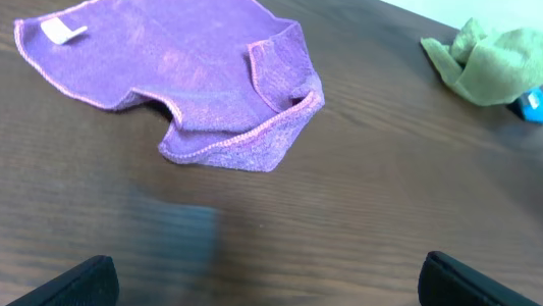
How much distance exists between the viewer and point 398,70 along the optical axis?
48.7cm

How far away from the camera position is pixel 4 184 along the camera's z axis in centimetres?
19.9

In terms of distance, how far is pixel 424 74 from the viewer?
1.673 feet

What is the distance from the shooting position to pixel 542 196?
430 mm

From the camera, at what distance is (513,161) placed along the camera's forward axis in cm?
45.5

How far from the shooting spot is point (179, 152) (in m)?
0.255

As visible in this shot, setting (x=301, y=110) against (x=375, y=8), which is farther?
(x=375, y=8)

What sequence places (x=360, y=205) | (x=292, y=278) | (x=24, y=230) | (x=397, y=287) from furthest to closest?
(x=360, y=205) > (x=397, y=287) > (x=292, y=278) > (x=24, y=230)

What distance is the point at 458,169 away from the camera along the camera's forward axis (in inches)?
15.52

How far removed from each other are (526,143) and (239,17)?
45.8 centimetres

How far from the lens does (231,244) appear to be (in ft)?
0.766

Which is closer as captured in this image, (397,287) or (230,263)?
(230,263)

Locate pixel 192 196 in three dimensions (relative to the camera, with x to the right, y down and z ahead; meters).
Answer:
(-0.059, 0.032, 0.244)

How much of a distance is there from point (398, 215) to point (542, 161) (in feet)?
1.080

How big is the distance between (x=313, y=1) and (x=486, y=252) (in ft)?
1.351

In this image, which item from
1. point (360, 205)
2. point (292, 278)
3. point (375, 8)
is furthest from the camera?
point (375, 8)

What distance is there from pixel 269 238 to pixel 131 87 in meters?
0.169

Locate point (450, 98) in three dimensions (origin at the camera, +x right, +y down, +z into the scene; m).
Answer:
(0.266, -0.081, 0.497)

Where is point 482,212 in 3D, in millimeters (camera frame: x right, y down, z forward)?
(229, 65, 363)

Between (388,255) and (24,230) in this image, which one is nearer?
(24,230)

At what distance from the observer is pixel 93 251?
197 mm

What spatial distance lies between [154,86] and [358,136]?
8.40 inches

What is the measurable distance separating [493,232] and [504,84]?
10.09 inches
